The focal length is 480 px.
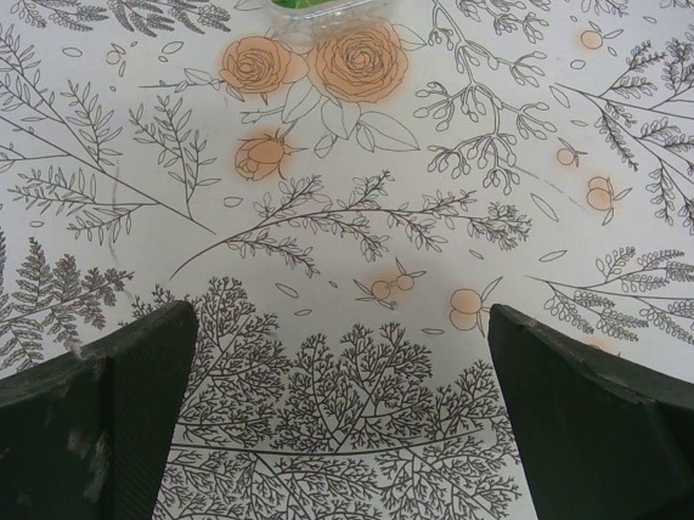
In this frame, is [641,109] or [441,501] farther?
[641,109]

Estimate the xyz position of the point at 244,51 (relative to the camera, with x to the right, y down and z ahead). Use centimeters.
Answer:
(-4.1, -8.4, 18.9)

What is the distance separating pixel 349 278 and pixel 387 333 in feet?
0.077

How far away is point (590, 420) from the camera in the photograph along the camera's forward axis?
8.9 centimetres

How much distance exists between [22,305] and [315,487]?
4.73 inches

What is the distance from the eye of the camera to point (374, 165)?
0.592 ft

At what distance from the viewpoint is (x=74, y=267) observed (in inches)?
6.62

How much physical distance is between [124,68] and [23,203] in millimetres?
65

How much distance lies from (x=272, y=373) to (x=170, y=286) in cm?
4.8

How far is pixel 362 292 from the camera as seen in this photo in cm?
17.0

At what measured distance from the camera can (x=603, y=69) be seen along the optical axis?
0.634 feet

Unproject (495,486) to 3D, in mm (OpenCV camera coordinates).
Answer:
(49, 75, 158)

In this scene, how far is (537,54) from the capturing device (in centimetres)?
19.4

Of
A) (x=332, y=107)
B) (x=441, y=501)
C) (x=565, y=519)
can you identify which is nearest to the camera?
(x=565, y=519)

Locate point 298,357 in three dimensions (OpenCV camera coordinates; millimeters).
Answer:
(-17, 34, 165)

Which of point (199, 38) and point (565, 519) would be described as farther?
point (199, 38)

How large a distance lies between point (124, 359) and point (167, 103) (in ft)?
0.402

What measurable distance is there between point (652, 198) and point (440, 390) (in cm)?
11.0

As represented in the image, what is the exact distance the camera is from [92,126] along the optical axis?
0.180m

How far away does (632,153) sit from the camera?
0.610ft

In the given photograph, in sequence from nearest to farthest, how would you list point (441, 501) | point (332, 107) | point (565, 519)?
point (565, 519)
point (441, 501)
point (332, 107)

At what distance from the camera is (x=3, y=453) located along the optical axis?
62 millimetres
